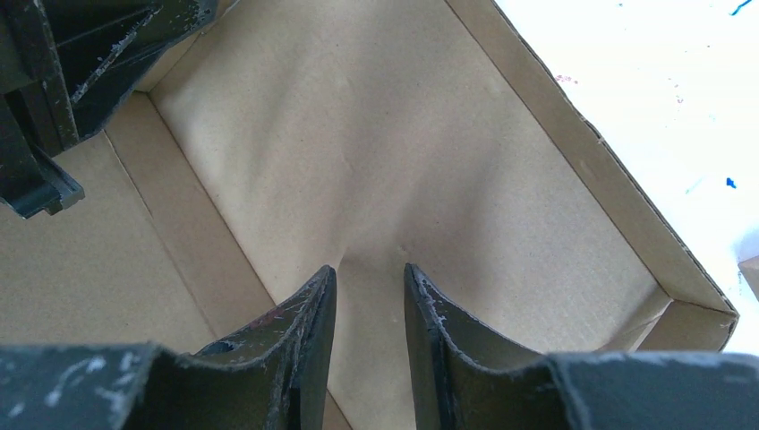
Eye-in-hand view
Query: How far to the side of the end effector does the box near (359, 139) lie (metres)?
Result: For the box near (359, 139): 0.004 metres left.
Query: The box near (359, 139): still ahead of the fingertips after they advance 0.03 metres in the direction they face?
Result: Yes
